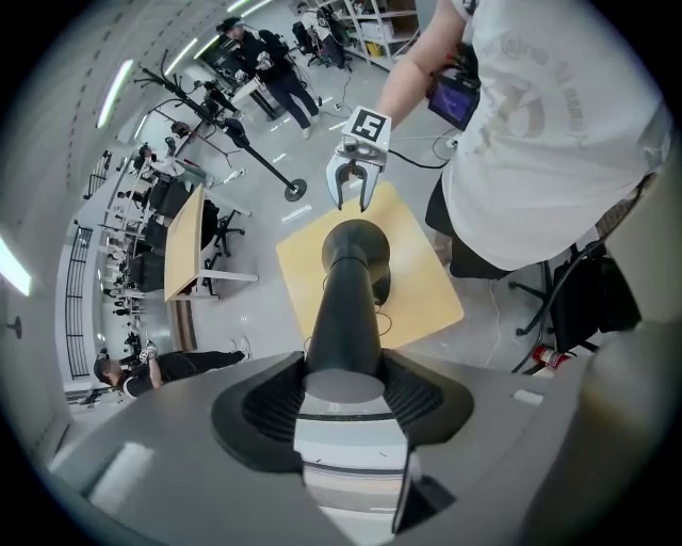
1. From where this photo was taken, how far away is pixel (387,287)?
0.6 meters
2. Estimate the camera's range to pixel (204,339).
2.1 meters
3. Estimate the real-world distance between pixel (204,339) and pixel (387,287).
3.1 meters
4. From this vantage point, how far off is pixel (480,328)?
1.1 meters
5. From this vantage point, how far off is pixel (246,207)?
2.0 meters
